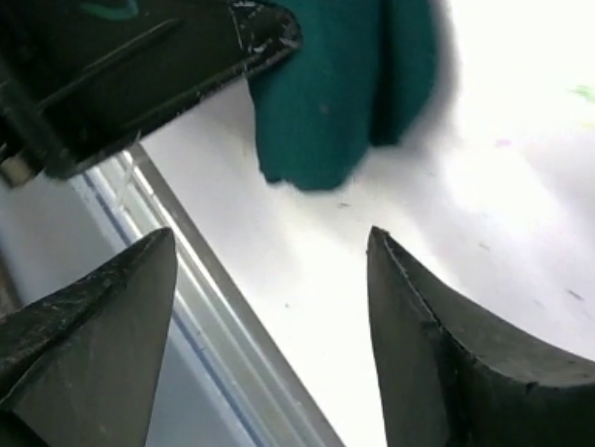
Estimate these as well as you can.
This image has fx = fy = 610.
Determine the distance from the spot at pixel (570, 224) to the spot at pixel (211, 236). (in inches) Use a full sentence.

The 3D distance between the spot at pixel (570, 224) and the spot at pixel (211, 236) comes to 7.8 in.

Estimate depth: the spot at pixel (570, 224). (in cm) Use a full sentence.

The spot at pixel (570, 224) is at a depth of 18.0 cm.

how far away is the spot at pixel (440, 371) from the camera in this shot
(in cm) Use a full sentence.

Looking through the camera, the spot at pixel (440, 371) is about 7.7 cm away.

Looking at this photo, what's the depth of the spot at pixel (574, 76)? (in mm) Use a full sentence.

From the viewpoint of this photo, the spot at pixel (574, 76) is 161 mm away.

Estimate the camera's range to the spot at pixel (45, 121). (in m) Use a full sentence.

The camera is separated from the spot at pixel (45, 121) by 0.176 m.

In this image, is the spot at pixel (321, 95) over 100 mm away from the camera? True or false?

True.

